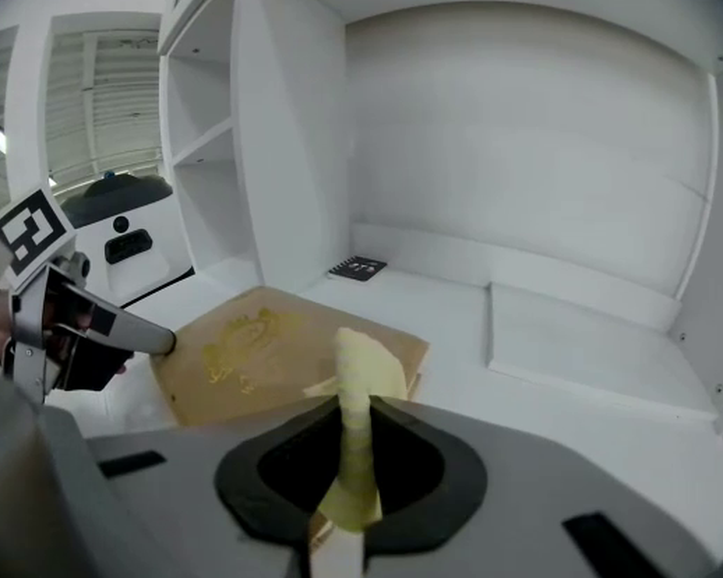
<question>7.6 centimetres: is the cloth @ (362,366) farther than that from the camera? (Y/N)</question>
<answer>Y</answer>
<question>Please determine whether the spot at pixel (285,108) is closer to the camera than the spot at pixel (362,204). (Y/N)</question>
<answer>Y</answer>
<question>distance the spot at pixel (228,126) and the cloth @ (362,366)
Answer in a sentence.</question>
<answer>As the crow flies, the spot at pixel (228,126) to the cloth @ (362,366) is 29.8 centimetres.</answer>
